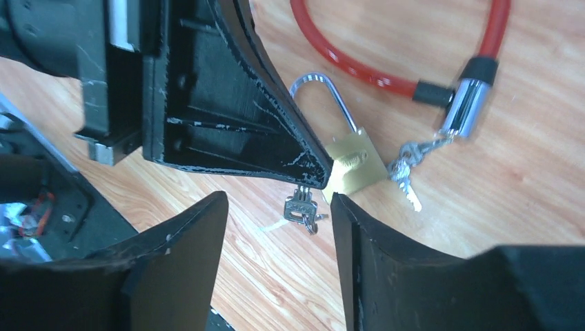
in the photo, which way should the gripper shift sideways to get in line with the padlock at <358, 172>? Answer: Right
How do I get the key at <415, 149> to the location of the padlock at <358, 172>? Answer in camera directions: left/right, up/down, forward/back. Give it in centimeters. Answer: Left: 4.6 centimetres, then down: 1.8 centimetres, then forward: 0.2 centimetres
